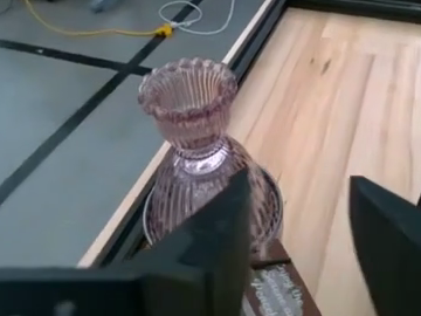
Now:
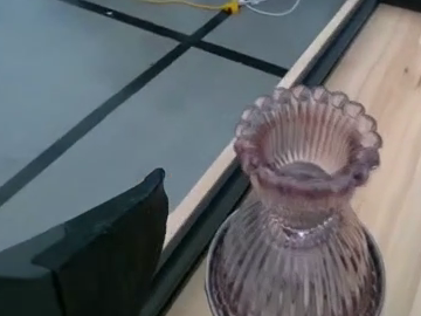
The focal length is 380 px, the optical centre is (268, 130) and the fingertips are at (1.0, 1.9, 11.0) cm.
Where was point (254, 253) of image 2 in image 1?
[173, 186]
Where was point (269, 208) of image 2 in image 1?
[173, 146]
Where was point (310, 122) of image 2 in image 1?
[193, 81]
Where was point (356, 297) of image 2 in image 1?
[261, 211]
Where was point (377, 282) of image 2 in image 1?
[276, 201]
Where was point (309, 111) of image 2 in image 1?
[191, 74]
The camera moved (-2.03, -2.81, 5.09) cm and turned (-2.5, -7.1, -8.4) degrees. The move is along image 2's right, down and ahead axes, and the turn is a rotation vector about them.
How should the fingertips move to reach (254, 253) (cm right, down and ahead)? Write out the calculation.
Same point in image 1: (173, 186)
Lens distortion: small
Corrected for the turn = (173, 186) rotated by (2.5, 7.1, 8.4) degrees = (216, 157)
Disparity in y = 157 − 253 = -96 px
Pixels from centre = 157 − 130 = 27 px
Depth = (focal length × move down − pixels from centre × move ahead) / disparity = (380 × (-2.81) − 27 × 5.09) / (-96) = (-1067.8 − 137.43) / (-96) = -1205.23 / (-96) = 12.6 cm
Right of the camera = (x − centre x) × depth / focal length = (254 − 268) × 12.6 / 380 = -0.5 cm
Down from the camera = (y − centre y) × depth / focal length = (253 − 130) × 12.6 / 380 = 4.1 cm
Offset = (right, down, depth) − fingertips = (-0.5, 4.1, 12.6) − (1.0, 1.9, 11.0) = (-1.5, 2.2, 1.6) cm
Is that point where the fingertips would close? no
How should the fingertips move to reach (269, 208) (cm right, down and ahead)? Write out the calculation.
Same point in image 1: (173, 146)
Lens distortion: small
Corrected for the turn = (173, 146) rotated by (2.5, 7.1, 8.4) degrees = (222, 119)
Disparity in y = 119 − 208 = -89 px
Pixels from centre = 119 − 130 = -11 px
Depth = (focal length × move down − pixels from centre × move ahead) / disparity = (380 × (-2.81) − (-11) × 5.09) / (-89) = (-1067.8 − (-55.99)) / (-89) = -1011.81 / (-89) = 11.4 cm
Right of the camera = (x − centre x) × depth / focal length = (269 − 268) × 11.4 / 380 = 0.0 cm
Down from the camera = (y − centre y) × depth / focal length = (208 − 130) × 11.4 / 380 = 2.3 cm
Offset = (right, down, depth) − fingertips = (0.0, 2.3, 11.4) − (1.0, 1.9, 11.0) = (-1.0, 0.4, 0.4) cm
Is that point where the fingertips would close? yes
